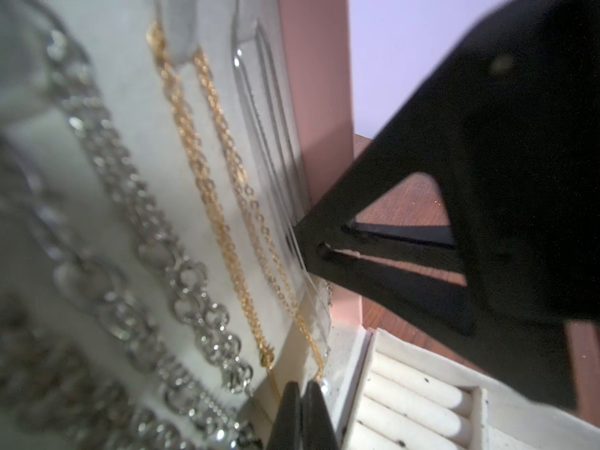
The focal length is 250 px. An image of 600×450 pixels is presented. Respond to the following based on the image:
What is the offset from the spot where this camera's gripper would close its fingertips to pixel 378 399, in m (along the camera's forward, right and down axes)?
(0.096, 0.061, 0.070)

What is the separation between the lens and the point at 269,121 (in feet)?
0.293

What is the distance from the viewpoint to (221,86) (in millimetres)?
72

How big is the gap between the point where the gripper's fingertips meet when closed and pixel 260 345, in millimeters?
20

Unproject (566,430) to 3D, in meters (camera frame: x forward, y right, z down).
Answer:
(0.185, 0.206, 0.148)

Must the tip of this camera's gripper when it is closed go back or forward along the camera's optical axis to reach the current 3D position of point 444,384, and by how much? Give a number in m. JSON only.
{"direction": "forward", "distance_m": 0.108}

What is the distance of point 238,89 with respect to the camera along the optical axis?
0.077 m

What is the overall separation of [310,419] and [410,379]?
0.170m

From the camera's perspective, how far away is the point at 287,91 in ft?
0.313

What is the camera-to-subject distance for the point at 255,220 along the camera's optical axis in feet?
0.295

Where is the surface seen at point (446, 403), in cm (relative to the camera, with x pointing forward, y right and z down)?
(19.0, 11.5, 13.1)

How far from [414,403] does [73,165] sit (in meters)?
0.237

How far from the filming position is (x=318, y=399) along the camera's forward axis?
3.07 inches

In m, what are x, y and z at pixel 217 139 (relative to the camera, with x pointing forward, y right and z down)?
(0.075, -0.024, -0.023)

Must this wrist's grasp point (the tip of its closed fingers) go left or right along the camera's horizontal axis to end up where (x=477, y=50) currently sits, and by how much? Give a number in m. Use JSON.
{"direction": "right", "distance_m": 0.035}

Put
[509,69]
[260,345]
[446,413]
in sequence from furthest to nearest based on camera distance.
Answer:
[446,413] > [260,345] > [509,69]

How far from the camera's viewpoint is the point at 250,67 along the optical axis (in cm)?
7.8

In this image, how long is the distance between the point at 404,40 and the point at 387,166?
1.636 feet

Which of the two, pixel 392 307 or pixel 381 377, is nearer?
pixel 392 307

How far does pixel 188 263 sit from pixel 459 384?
237 mm

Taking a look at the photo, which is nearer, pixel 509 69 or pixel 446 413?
pixel 509 69

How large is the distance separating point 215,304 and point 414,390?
0.193 metres

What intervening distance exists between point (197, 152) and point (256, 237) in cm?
3.5

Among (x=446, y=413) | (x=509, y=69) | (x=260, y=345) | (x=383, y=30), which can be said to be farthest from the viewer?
(x=383, y=30)

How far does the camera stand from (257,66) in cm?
8.0

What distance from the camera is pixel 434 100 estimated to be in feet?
0.187
